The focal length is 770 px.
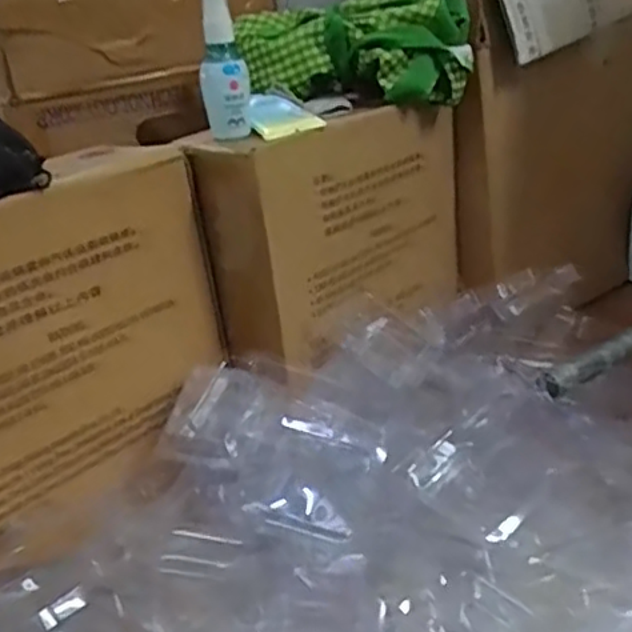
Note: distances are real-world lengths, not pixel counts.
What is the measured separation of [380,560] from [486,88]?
47.4 cm

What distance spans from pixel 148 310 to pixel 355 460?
0.703ft

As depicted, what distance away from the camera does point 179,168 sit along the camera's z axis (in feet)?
2.074

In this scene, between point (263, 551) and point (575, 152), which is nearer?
point (263, 551)

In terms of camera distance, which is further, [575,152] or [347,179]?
[575,152]

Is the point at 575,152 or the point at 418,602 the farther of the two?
the point at 575,152

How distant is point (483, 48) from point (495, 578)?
1.631 feet

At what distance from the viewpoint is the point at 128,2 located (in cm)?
77.1

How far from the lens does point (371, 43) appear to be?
27.64 inches

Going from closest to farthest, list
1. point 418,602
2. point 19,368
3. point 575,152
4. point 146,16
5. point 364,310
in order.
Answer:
1. point 418,602
2. point 19,368
3. point 364,310
4. point 146,16
5. point 575,152

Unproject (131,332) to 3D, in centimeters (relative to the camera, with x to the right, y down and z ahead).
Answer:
(-14.9, 1.3, 62.3)

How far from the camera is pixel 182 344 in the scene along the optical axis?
2.156ft

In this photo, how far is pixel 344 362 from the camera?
662 mm

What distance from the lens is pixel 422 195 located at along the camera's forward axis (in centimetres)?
77.2

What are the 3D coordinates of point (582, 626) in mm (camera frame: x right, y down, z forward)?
(159, 186, 463)

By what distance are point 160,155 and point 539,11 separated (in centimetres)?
41.2

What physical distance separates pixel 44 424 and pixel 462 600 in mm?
321

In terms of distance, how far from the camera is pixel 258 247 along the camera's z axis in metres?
0.635

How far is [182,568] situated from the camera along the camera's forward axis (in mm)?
500

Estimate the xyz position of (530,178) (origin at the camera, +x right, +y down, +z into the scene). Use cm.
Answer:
(23.5, -15.2, 85.4)

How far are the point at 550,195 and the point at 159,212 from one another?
477 millimetres

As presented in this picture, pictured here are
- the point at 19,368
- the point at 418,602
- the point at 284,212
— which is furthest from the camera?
the point at 284,212

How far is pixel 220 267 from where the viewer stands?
0.668m
